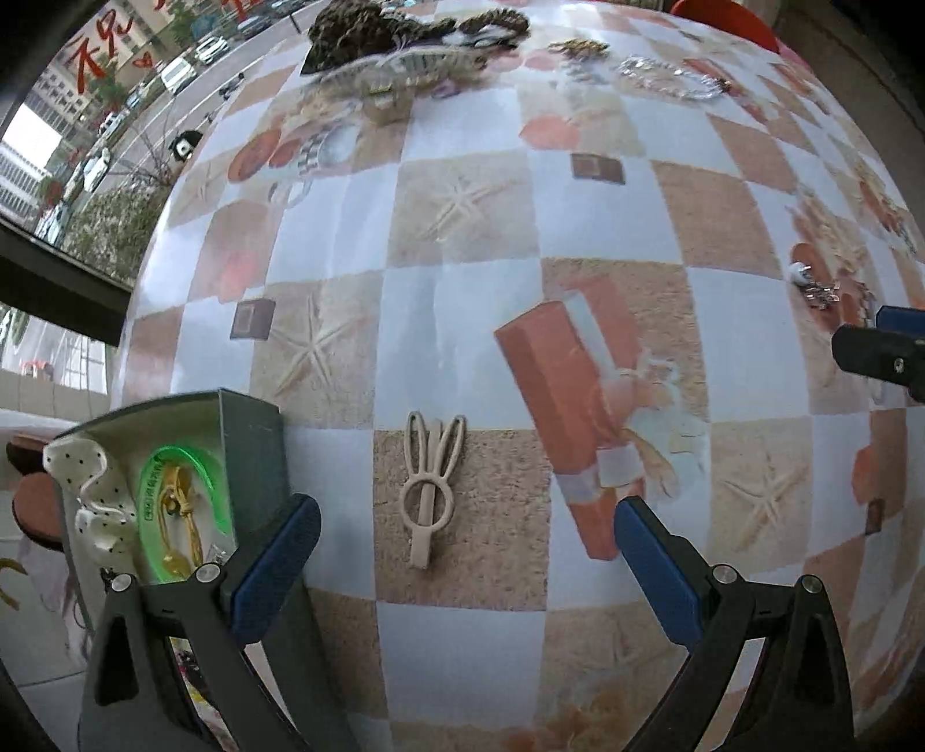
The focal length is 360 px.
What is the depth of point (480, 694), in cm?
10.6
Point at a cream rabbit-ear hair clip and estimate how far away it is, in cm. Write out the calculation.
Position in the image: (432, 474)
Endpoints: (402, 486), (452, 493)
Apparent size = √((452 − 402)² + (493 − 486)²) = 50 px
Actual size ≈ 1.8 cm
Distance from the camera = focal length × actual size / apparent size = 360 × 1.8 / 50 = 13.0 cm
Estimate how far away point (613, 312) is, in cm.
12.5
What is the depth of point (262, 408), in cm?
12.0
